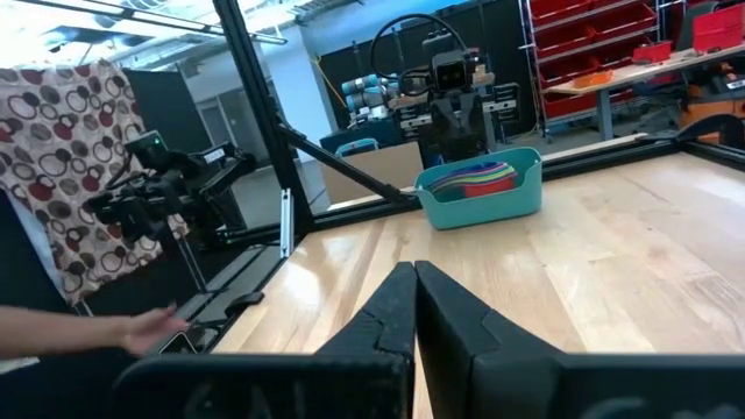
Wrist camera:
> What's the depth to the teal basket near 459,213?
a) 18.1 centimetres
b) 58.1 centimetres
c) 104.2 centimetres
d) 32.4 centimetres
b)
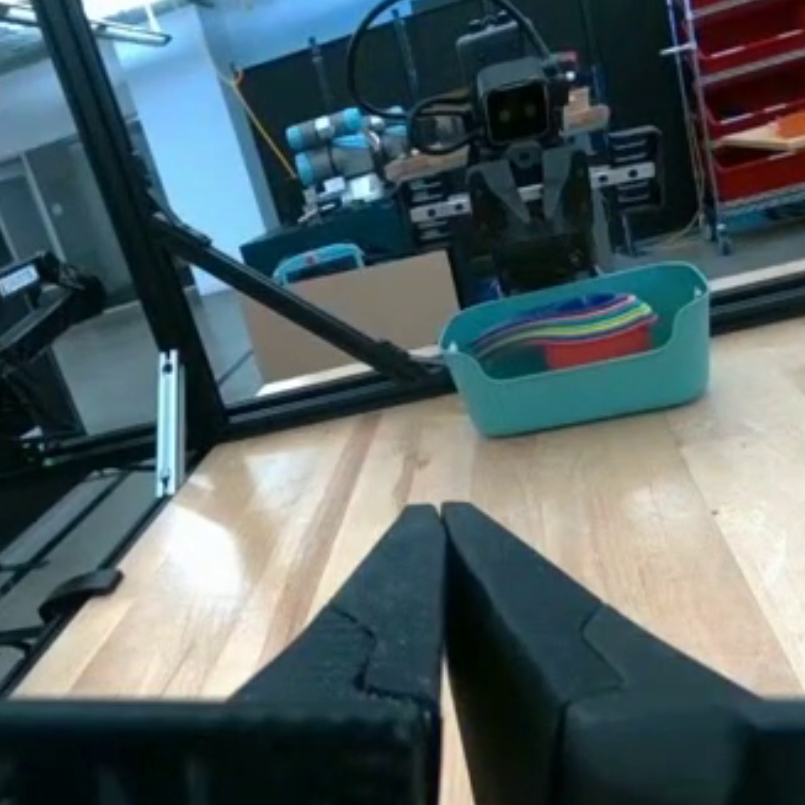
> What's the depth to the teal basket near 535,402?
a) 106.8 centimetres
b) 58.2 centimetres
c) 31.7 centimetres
b)
